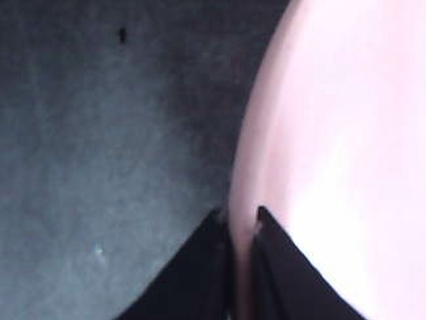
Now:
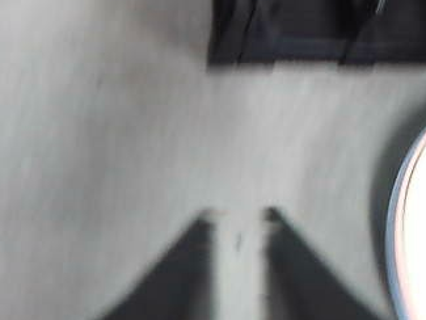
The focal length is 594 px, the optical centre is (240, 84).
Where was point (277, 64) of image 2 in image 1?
out of view
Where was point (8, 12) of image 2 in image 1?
out of view
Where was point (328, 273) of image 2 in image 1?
on the gripper
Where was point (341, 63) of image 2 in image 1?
out of view
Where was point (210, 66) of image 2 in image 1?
out of view
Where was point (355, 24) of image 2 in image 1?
out of view
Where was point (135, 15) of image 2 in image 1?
out of view
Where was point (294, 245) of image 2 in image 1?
on the gripper
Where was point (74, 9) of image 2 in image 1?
out of view
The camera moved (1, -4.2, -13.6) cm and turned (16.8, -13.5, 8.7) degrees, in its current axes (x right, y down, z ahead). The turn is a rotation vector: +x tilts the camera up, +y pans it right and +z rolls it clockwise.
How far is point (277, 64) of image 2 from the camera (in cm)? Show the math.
In image 1: out of view, so can't triangulate
Depth by eye ≈ 37.8 cm
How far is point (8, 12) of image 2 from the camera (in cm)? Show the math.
In image 1: out of view, so can't triangulate
Depth by eye ≈ 35.1 cm
